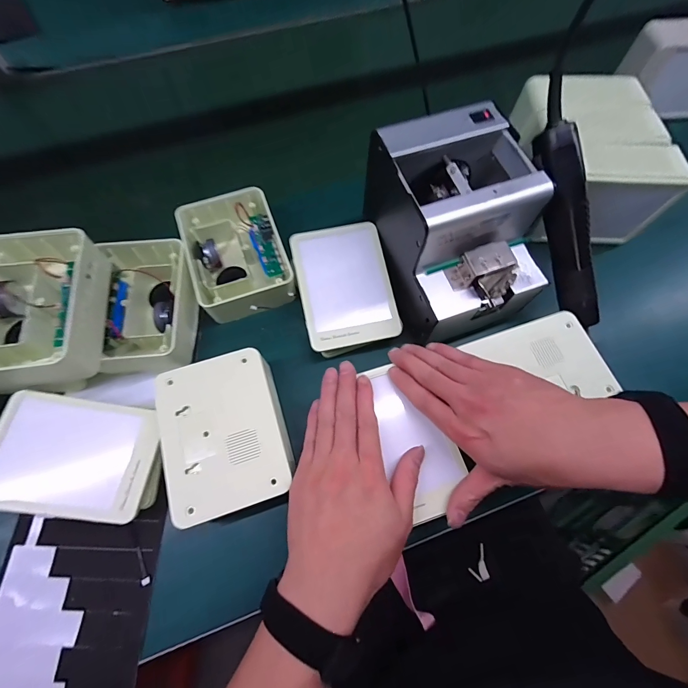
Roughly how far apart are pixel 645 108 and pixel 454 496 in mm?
486

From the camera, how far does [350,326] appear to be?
372 mm

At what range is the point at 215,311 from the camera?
37.8 centimetres

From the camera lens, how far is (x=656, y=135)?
0.381 meters

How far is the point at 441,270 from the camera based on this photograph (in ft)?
1.111

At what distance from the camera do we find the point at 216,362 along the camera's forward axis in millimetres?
330

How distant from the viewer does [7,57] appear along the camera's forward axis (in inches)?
21.57

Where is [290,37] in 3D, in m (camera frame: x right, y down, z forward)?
(-0.098, -0.564, 0.628)

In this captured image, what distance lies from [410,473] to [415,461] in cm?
1.2

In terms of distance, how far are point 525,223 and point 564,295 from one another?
0.087 metres

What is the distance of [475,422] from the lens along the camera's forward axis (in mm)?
258

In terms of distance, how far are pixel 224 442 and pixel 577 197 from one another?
401 millimetres

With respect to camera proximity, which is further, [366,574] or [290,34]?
[290,34]

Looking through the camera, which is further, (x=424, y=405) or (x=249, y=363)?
(x=249, y=363)

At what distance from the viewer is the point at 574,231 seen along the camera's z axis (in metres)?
0.337

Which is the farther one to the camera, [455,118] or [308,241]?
[308,241]

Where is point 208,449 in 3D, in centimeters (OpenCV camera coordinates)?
(-11.9, 9.3, 30.1)

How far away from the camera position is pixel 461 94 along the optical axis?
0.627 meters

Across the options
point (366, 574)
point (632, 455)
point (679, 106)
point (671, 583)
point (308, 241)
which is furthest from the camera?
point (671, 583)

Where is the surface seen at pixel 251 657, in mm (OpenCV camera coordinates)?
(-61, 207, 225)

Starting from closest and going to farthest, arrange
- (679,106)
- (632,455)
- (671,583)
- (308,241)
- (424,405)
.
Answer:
(632,455)
(424,405)
(308,241)
(679,106)
(671,583)

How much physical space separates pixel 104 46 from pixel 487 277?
736 millimetres

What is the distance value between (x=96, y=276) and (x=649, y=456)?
47.5cm
